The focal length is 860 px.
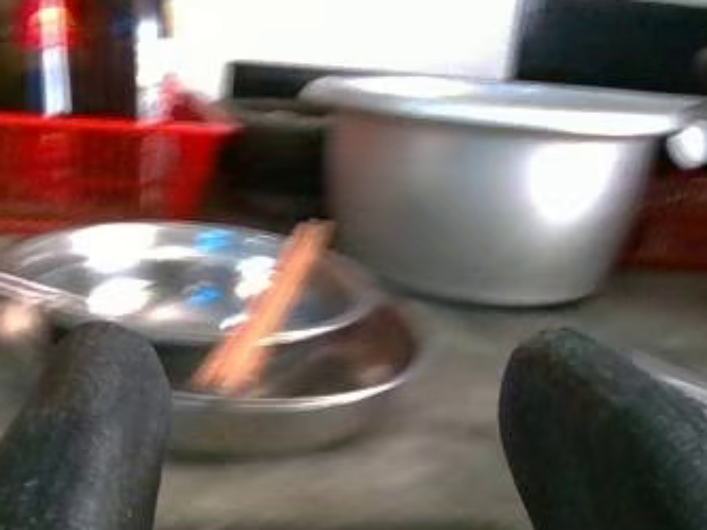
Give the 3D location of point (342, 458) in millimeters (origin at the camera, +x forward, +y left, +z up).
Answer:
(332, 5, -75)

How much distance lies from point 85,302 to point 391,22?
1.774 feet

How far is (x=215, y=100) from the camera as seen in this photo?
79.7 centimetres

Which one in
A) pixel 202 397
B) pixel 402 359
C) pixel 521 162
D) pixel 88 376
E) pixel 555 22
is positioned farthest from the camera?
pixel 555 22

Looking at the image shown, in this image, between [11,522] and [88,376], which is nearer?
[11,522]

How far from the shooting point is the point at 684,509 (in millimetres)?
67

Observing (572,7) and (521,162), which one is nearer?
(521,162)

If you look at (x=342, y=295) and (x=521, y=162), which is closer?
(x=342, y=295)

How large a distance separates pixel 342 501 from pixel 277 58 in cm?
58.9

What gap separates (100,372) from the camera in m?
0.082

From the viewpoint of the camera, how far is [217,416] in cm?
30.7

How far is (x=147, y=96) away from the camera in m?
0.577

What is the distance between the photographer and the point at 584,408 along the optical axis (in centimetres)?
8.3

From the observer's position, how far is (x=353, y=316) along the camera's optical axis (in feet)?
1.150

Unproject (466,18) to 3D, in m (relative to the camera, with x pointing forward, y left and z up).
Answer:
(0.860, -0.107, 0.240)

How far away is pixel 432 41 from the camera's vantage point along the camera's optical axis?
2.809 feet

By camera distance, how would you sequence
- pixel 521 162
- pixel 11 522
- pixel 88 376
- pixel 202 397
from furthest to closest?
pixel 521 162 > pixel 202 397 > pixel 88 376 > pixel 11 522

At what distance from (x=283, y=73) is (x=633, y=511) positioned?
2.568ft

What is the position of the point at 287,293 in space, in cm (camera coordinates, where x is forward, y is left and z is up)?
(33.7, 2.6, -1.1)

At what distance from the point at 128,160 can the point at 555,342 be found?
0.508 m

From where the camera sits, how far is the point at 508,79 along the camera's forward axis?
888mm

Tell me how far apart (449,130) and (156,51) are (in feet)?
0.705

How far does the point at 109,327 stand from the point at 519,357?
4.8cm
